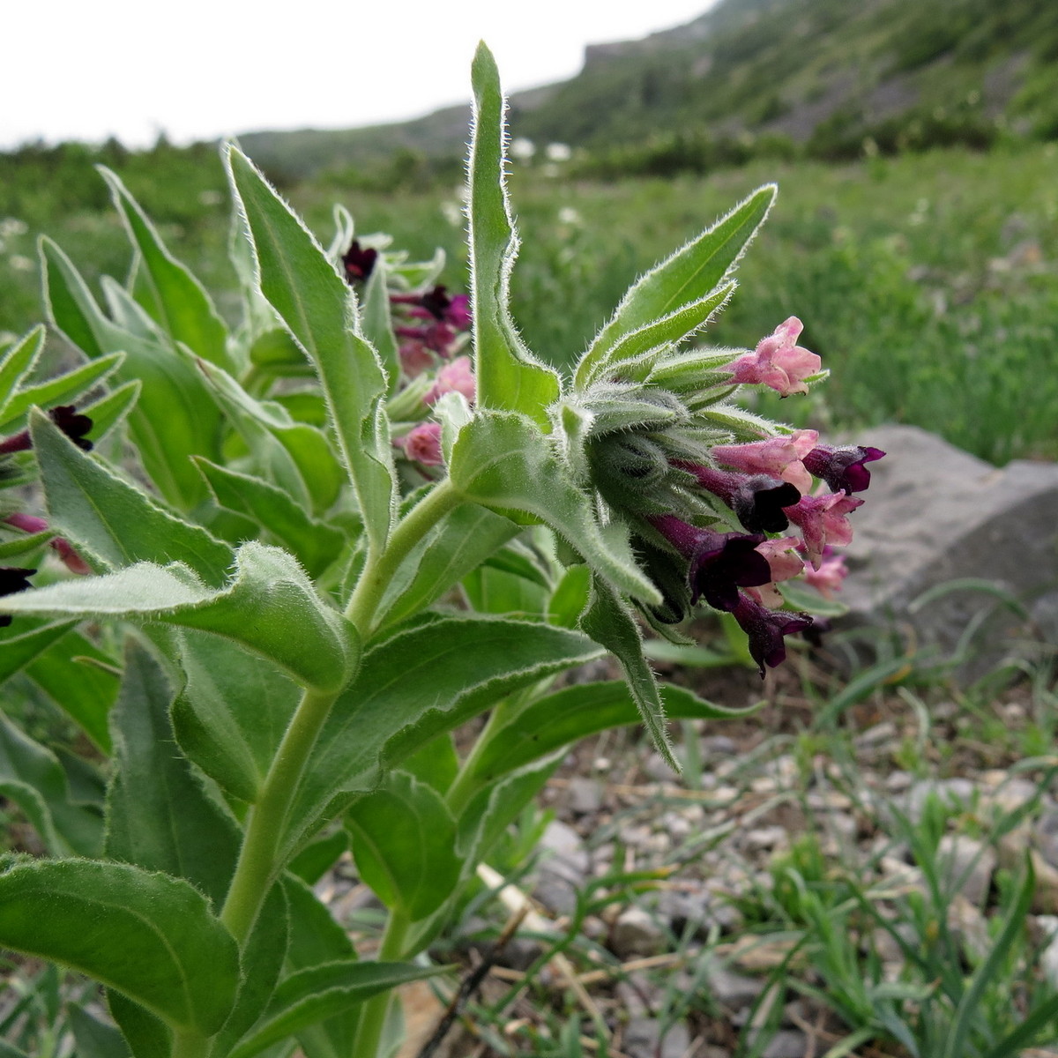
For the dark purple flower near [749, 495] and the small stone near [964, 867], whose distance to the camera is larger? The small stone
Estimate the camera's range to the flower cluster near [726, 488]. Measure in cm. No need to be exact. 23 cm
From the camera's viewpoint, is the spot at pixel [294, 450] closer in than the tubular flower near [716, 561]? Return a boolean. False
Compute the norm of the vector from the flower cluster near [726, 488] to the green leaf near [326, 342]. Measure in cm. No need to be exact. 7 cm
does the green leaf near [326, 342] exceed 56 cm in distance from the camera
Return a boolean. False
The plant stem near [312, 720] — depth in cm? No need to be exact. 25 cm
